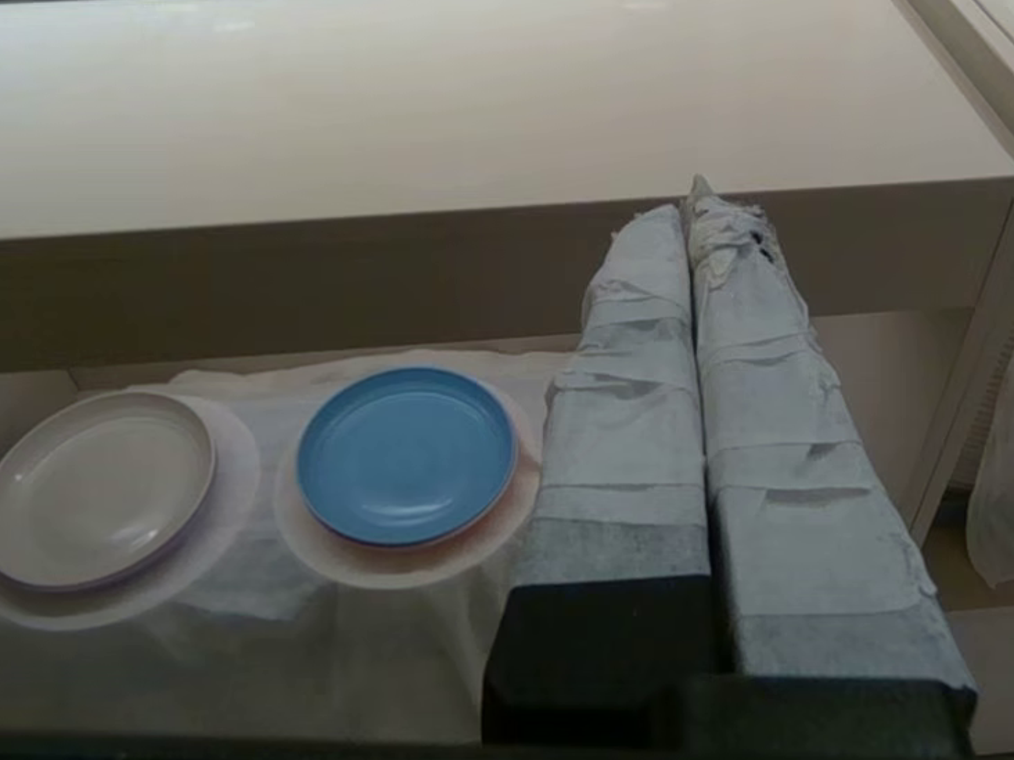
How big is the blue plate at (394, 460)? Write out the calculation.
Actual size ~ 18.6 cm
Endpoints: (303, 491), (510, 422)
Apparent size = sqrt((510 - 303)**2 + (491 - 422)**2) = 218 px
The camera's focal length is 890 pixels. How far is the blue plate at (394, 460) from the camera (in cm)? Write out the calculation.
Distance from the camera = focal length * actual size / apparent size = 890 * 18.6 / 218 = 75.9 cm
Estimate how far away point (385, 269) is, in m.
0.439
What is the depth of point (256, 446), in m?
0.814
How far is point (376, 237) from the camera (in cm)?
42.5
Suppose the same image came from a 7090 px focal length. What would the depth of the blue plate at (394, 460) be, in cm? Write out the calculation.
Distance from the camera = focal length * actual size / apparent size = 7090 * 18.6 / 218 = 604.9 cm
